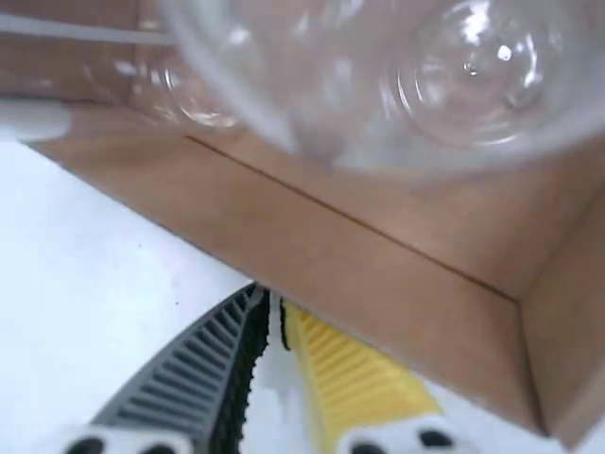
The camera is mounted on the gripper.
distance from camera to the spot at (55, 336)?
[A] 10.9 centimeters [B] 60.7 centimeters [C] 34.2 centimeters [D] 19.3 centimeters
[D] 19.3 centimeters
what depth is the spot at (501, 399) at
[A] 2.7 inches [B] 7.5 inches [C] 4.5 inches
[A] 2.7 inches
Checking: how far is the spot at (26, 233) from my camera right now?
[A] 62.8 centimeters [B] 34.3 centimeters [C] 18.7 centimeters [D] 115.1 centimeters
[C] 18.7 centimeters
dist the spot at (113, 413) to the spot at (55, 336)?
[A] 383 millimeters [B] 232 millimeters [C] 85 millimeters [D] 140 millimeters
[D] 140 millimeters
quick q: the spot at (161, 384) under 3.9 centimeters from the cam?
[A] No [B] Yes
[A] No
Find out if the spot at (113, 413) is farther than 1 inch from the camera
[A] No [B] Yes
[B] Yes
